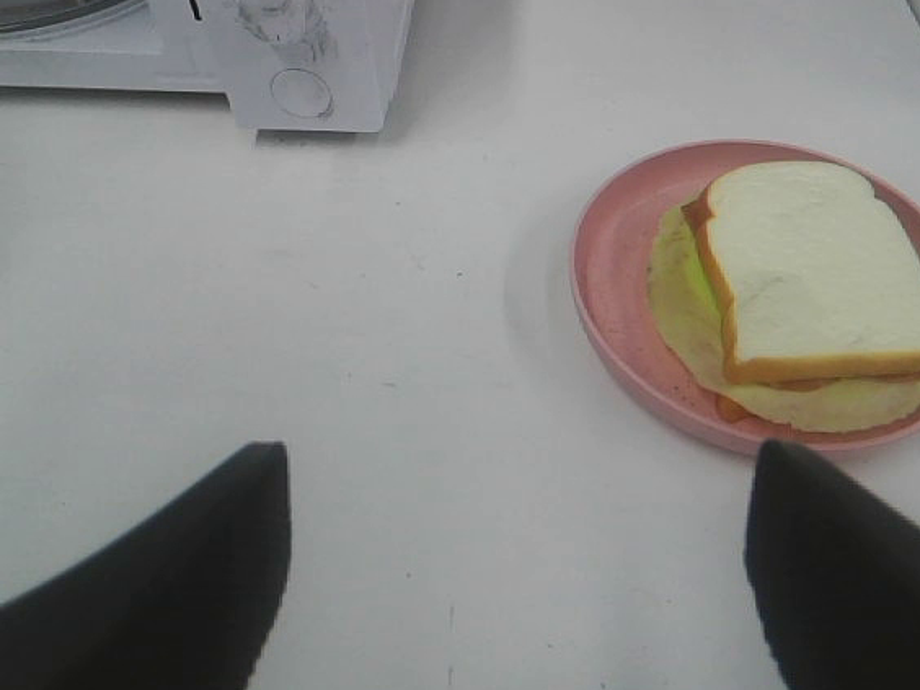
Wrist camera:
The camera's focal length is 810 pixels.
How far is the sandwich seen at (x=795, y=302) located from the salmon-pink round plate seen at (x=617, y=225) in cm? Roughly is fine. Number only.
12

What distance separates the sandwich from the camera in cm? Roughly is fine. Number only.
39

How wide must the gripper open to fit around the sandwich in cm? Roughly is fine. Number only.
13

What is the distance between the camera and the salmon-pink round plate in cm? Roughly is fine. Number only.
47

